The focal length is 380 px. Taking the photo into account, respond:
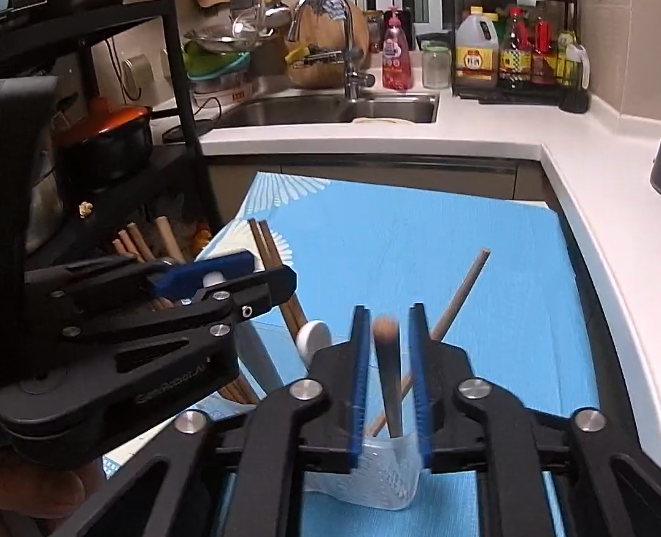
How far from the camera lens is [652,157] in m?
0.557

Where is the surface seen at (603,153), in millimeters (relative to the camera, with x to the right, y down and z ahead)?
(547, -223, 591)

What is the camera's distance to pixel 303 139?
80.4cm

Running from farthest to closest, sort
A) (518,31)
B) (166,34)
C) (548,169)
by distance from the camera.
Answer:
(518,31) → (166,34) → (548,169)

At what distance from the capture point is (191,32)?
102.6 centimetres

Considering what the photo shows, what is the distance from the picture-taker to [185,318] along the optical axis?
0.122 meters

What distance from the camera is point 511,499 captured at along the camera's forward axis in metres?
0.050

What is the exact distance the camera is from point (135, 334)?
113 mm

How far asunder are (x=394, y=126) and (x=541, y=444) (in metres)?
0.835

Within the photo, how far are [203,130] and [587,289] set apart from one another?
37.61 inches

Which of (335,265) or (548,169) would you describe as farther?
(548,169)

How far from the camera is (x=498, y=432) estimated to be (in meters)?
0.065

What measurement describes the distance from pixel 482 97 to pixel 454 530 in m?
1.057

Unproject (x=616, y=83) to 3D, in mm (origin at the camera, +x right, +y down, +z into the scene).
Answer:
(667, -427, 619)

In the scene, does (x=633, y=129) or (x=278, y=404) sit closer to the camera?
(x=278, y=404)

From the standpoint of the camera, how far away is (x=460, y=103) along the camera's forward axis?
3.088 feet

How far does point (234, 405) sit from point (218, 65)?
3.954 feet

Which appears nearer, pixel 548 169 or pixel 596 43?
pixel 548 169

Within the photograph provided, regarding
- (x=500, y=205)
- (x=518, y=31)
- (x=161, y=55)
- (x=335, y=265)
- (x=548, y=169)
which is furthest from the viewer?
(x=161, y=55)

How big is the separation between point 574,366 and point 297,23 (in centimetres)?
104.2

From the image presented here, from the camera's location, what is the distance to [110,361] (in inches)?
3.65

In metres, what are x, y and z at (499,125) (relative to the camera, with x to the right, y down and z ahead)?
(0.386, -0.329, 0.764)

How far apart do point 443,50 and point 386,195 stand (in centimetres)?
77.9
